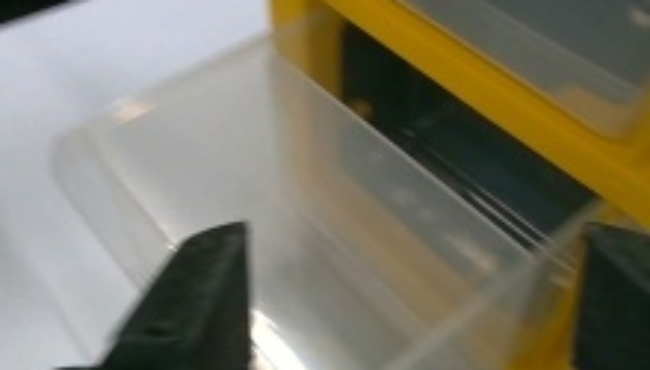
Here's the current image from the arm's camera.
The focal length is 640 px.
closest between the point at (158,28) and the drawer at pixel (220,155) - the drawer at pixel (220,155)
closest between the point at (291,253) and the point at (261,134) - the point at (261,134)
closest between the point at (509,359) and the point at (1,282) - the point at (509,359)
closest between the point at (28,158) and the point at (491,238) - the point at (491,238)
d(the drawer at pixel (220,155), the point at (509,359)) - 12 cm
3D dist the point at (291,253) to the point at (158,28) - 20 cm
